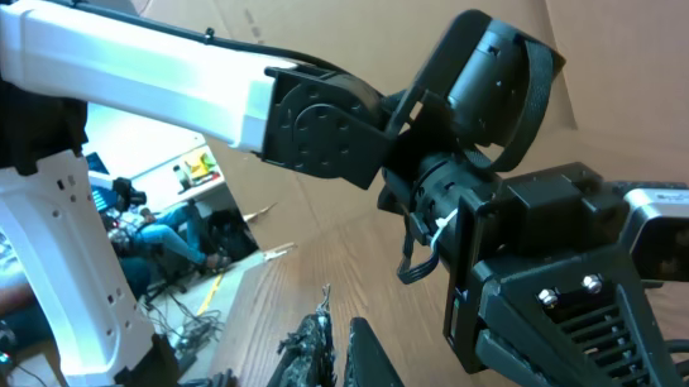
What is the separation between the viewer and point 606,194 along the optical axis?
6.83 inches

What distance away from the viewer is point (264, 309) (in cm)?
72.9

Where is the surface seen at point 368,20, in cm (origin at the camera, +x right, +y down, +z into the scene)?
(5.0, -36.3, 85.2)

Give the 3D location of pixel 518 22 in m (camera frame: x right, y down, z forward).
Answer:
(0.380, -0.373, 0.879)

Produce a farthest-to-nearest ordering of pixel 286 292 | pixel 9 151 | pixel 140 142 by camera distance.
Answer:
pixel 140 142, pixel 286 292, pixel 9 151

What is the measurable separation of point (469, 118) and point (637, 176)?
52.8cm

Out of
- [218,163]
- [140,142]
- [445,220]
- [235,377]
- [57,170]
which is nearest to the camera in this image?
[445,220]

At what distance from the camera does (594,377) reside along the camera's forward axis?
0.145m

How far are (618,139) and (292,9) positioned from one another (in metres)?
0.677

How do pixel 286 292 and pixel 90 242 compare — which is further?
pixel 286 292

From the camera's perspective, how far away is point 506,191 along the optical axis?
172 millimetres

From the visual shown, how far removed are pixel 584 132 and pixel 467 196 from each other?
2.661ft

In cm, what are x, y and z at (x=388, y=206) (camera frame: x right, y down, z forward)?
(3.1, 0.9, 28.9)

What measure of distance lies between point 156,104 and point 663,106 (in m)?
0.723

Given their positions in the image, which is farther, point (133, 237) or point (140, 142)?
point (140, 142)

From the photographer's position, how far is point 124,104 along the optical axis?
0.260m

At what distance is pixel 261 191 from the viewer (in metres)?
0.914

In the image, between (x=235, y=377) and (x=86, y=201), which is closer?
(x=86, y=201)

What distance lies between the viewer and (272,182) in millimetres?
911

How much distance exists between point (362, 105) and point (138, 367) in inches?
12.29

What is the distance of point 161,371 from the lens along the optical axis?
0.392 m

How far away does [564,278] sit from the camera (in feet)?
0.549

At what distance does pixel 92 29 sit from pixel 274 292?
59.8 centimetres
